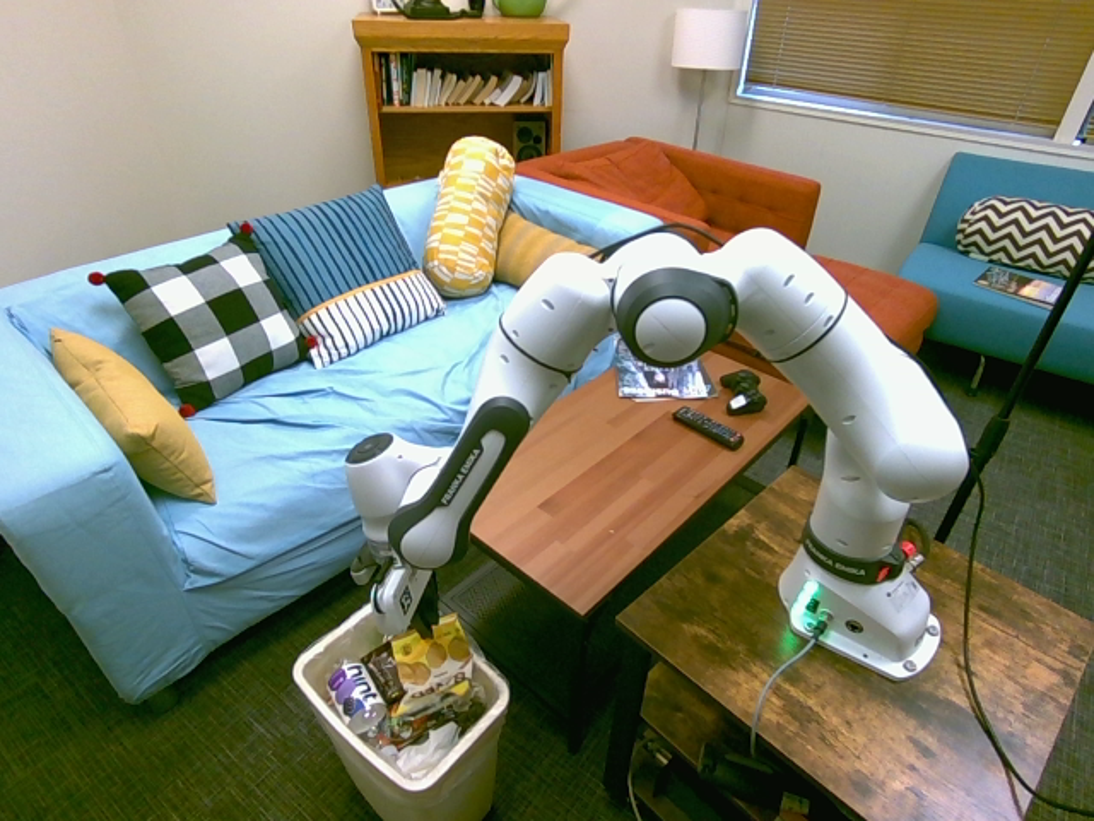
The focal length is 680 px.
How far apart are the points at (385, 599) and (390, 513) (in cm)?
11.6
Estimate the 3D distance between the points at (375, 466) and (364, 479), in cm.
2.3
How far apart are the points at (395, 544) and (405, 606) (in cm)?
9.2
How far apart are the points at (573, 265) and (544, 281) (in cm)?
3.7
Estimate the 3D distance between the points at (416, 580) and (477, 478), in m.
0.270
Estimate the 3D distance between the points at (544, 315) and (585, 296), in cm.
5.0
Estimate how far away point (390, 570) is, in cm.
93.3
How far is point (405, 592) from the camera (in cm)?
94.9
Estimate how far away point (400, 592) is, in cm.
92.9
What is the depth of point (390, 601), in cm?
90.7
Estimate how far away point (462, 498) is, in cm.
80.1
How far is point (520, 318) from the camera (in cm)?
77.0
